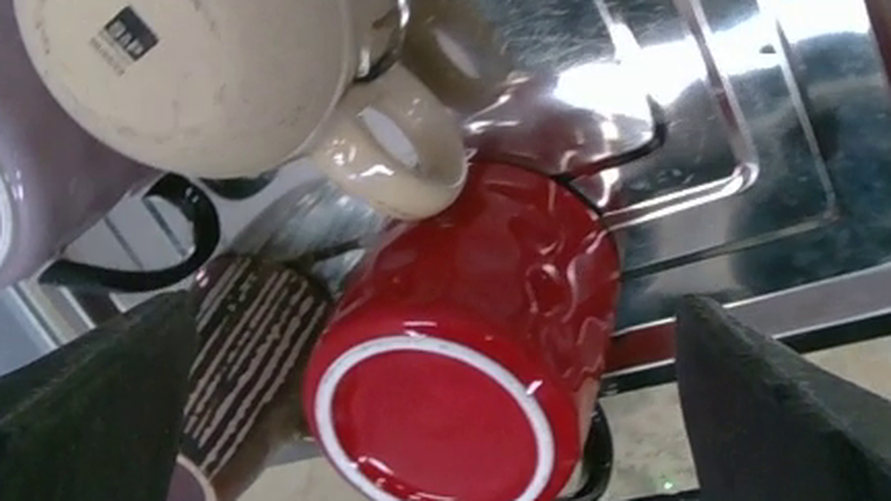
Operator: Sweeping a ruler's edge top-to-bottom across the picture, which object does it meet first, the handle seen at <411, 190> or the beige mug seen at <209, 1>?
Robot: the beige mug
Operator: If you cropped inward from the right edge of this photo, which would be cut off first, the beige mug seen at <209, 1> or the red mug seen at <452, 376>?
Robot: the red mug
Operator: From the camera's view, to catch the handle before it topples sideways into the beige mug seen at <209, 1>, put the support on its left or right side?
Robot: left
